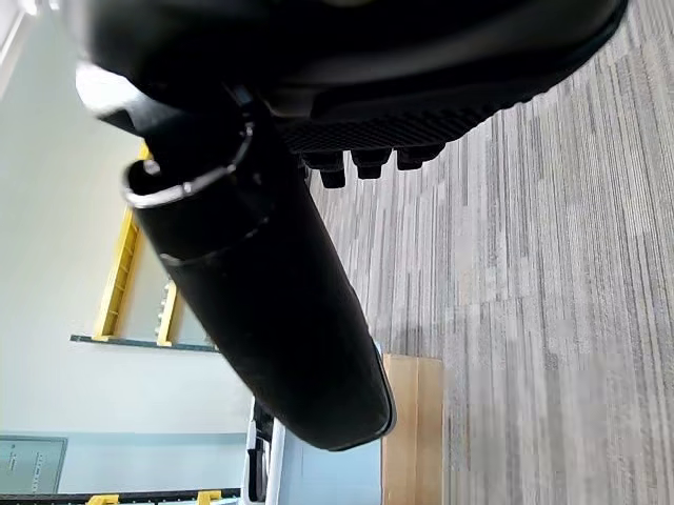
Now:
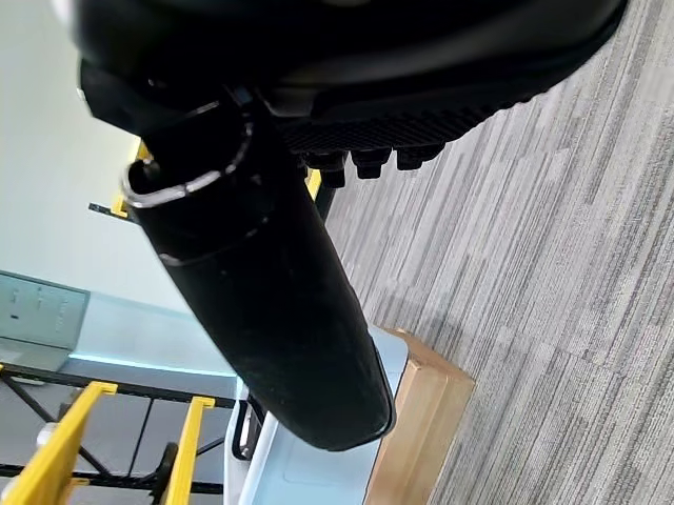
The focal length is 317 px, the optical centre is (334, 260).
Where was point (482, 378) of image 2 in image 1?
[445, 354]
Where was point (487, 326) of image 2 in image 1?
[436, 315]
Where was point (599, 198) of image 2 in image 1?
[469, 200]
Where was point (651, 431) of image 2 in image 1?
[549, 325]
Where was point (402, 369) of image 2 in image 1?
hidden
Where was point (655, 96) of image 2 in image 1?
[476, 132]
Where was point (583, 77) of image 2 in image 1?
hidden
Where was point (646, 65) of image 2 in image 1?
hidden
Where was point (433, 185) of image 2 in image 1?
[371, 235]
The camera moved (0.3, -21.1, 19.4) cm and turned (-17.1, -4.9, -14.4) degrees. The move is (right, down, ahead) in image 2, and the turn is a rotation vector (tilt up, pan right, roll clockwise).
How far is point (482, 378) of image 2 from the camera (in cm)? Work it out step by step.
Same point in image 1: (445, 354)
Lens distortion: small
Corrected for the turn = (445, 354) rotated by (17.1, 4.9, 14.4) degrees = (454, 286)
Parallax in y = 286 - 378 = -92 px
Pixels from centre = 286 - 260 = 26 px
Depth = (focal length * move down - pixels from centre * move ahead) / parallax = (317 * (-21.1) - 26 * 19.4) / (-92) = (-6688.7 - 504.4) / (-92) = -7193.1 / (-92) = 78.2 cm
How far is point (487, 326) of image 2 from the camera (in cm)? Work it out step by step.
Same point in image 1: (436, 315)
Lens distortion: small
Corrected for the turn = (436, 315) rotated by (17.1, 4.9, 14.4) degrees = (459, 248)
Parallax in y = 248 - 326 = -78 px
Pixels from centre = 248 - 260 = -12 px
Depth = (focal length * move down - pixels from centre * move ahead) / parallax = (317 * (-21.1) - (-12) * 19.4) / (-78) = (-6688.7 - (-232.8)) / (-78) = -6455.9 / (-78) = 82.8 cm
